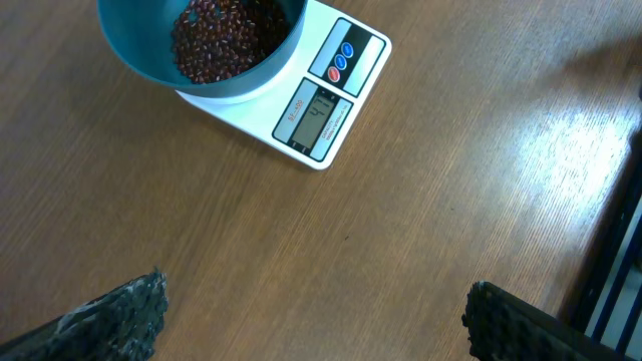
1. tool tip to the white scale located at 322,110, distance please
about 24.4 cm
